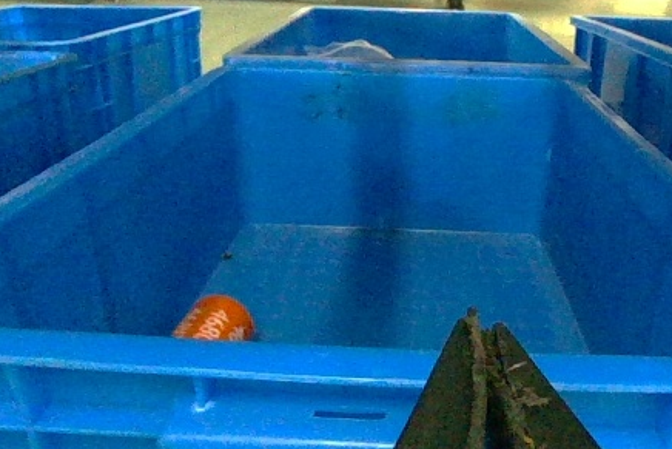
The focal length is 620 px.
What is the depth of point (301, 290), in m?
0.51
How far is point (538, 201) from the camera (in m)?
0.59
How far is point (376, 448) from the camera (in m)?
0.17
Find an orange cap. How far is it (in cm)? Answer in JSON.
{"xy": [216, 318], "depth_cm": 41.4}
